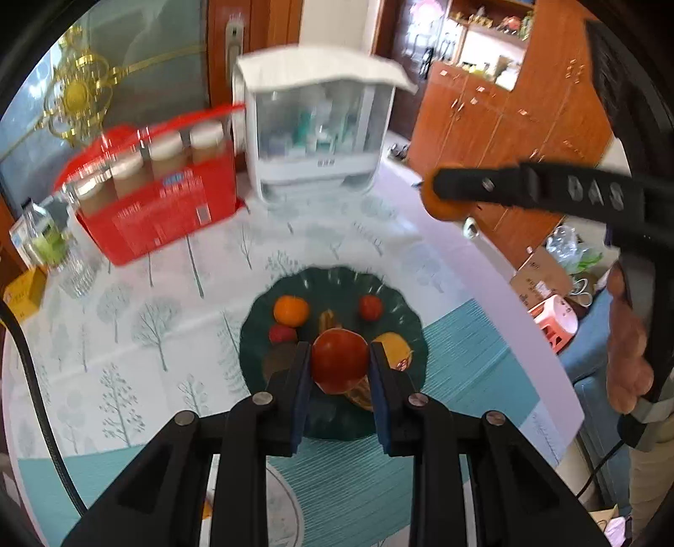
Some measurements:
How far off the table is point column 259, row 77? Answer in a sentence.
Relative to the table, the height of point column 259, row 77 is 26.3 centimeters.

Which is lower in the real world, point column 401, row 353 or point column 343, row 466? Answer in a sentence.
Of point column 401, row 353 and point column 343, row 466, point column 343, row 466 is lower.

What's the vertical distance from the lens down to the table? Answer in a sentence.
The camera is 32.5 centimeters above the table.

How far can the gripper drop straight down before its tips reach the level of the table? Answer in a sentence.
The tool tip's height over the table is 19.9 centimeters.

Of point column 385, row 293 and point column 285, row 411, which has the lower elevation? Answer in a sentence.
The one that's lower is point column 385, row 293.

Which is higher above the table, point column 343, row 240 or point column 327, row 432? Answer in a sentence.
The one that's higher is point column 327, row 432.

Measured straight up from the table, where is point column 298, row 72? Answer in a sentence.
Relative to the table, the height of point column 298, row 72 is 26.6 centimeters.

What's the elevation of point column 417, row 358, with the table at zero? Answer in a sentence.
Relative to the table, the height of point column 417, row 358 is 2.4 centimeters.

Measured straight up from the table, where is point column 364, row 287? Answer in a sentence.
Point column 364, row 287 is 1.9 centimeters above the table.

